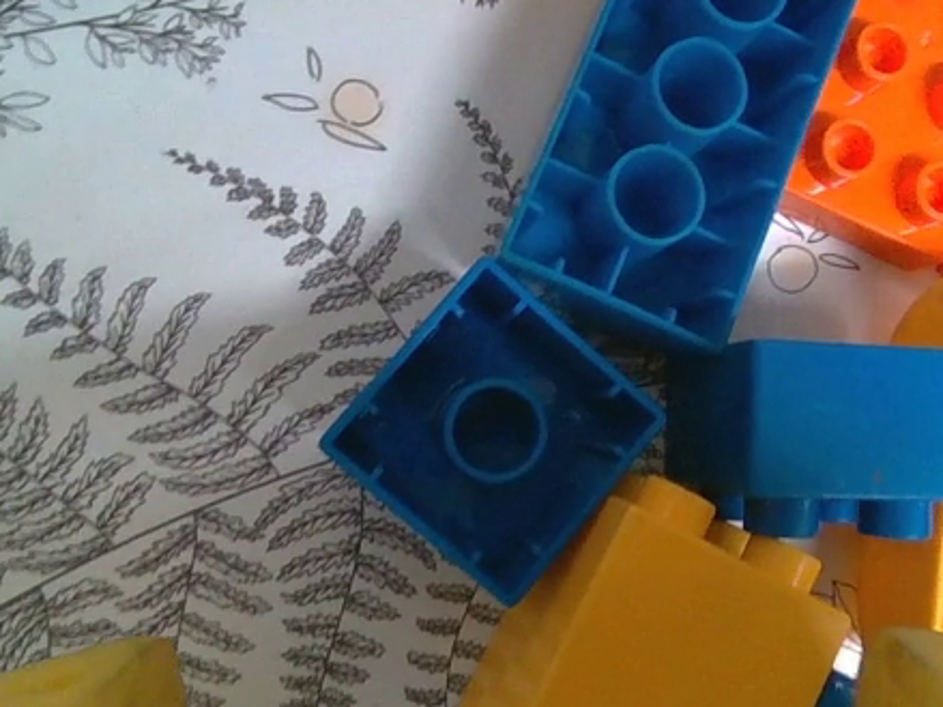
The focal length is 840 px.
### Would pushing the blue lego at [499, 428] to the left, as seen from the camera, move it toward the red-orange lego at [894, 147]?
No.

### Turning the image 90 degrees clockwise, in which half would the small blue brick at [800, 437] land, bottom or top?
Bottom.

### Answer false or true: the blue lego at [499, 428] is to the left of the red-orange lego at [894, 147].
True.

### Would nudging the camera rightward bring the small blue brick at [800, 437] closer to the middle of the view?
Yes.

